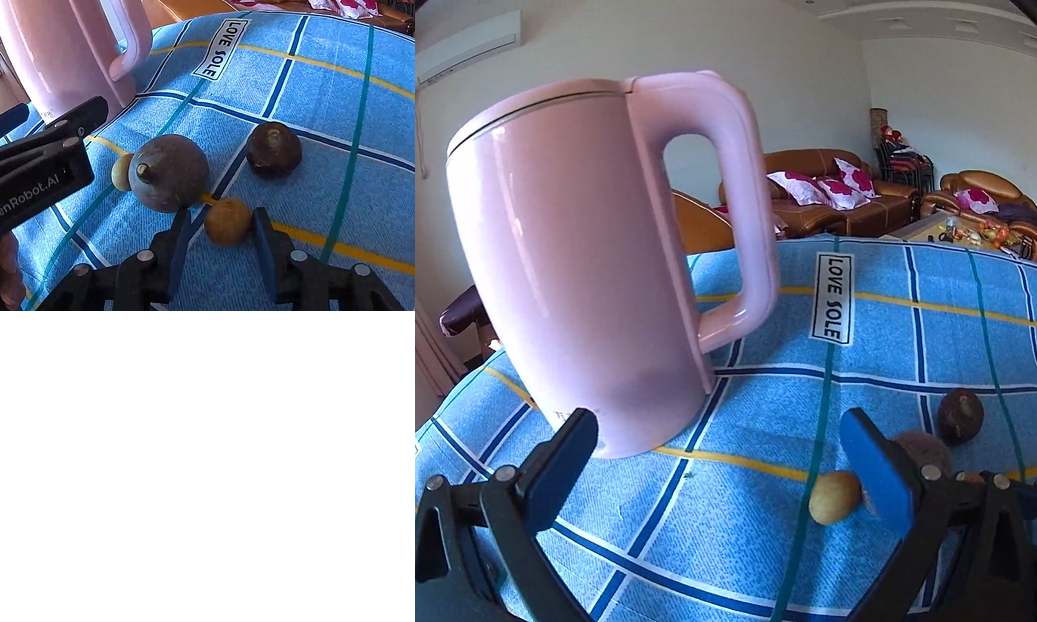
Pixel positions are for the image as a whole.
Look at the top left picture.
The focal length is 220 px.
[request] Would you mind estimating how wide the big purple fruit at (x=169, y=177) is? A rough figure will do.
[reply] That'd be about 5 centimeters.
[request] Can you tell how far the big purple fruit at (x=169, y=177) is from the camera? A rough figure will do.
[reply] 11 centimeters, roughly.
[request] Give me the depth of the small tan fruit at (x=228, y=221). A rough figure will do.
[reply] That's 11 centimeters.
